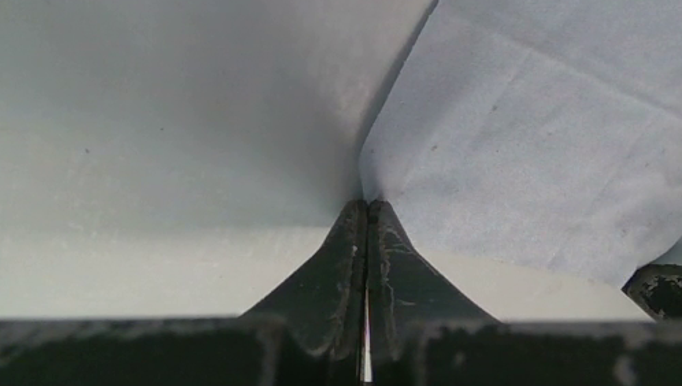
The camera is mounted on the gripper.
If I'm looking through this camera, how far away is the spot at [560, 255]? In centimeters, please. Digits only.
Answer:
19.1
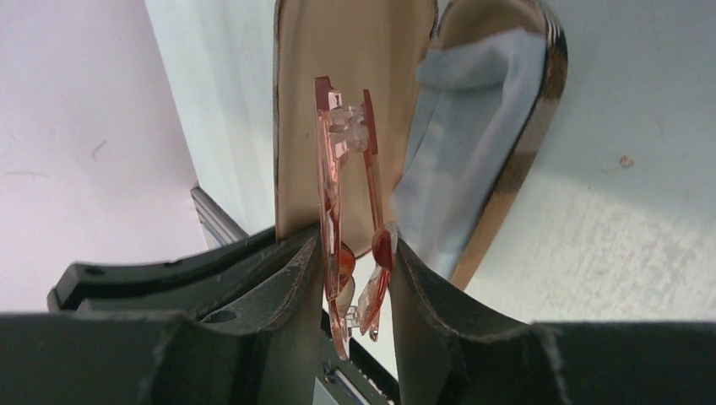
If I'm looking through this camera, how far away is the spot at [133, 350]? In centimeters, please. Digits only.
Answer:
3.1
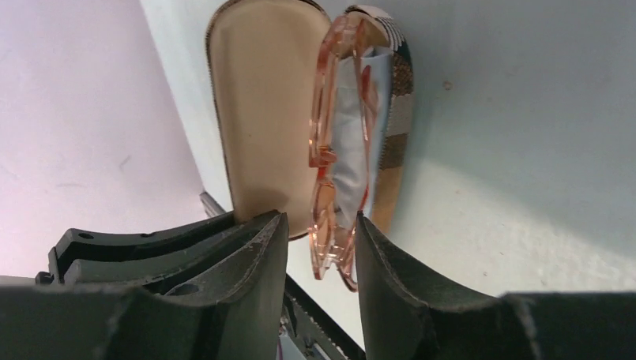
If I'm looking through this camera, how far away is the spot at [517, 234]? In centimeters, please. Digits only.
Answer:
13.2
